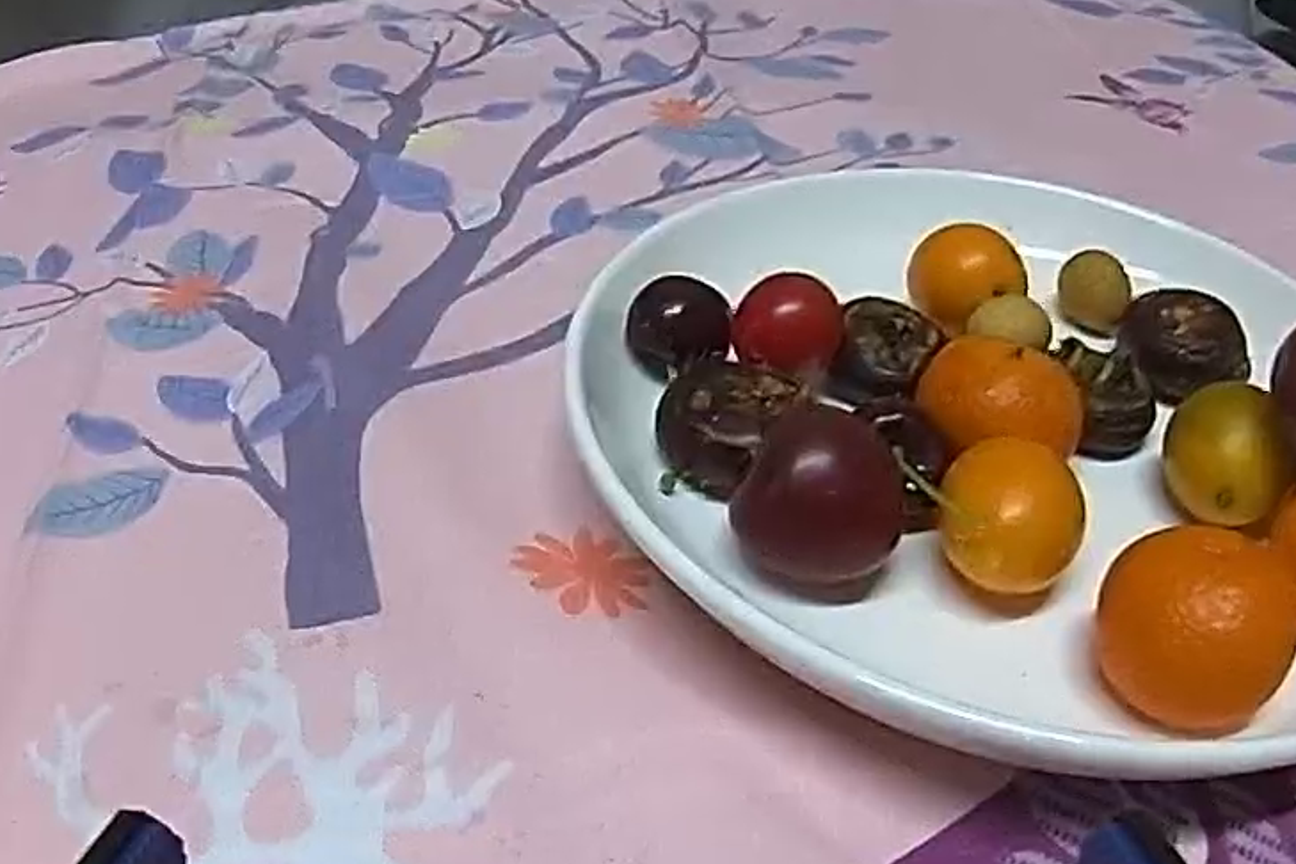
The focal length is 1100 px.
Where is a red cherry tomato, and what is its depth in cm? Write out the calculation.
Position in the image: (788, 322)
Edge pixels: (736, 307), (842, 339)
Apparent span = sqrt((842 - 736)^2 + (339 - 307)^2) = 111 px
Actual span ≈ 3.0 cm
Distance = focal length * actual span / apparent span = 1100 * 3.0 / 111 = 29.7 cm
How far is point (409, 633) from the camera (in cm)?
24.6
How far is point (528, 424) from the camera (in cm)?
30.5
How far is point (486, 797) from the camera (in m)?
0.214
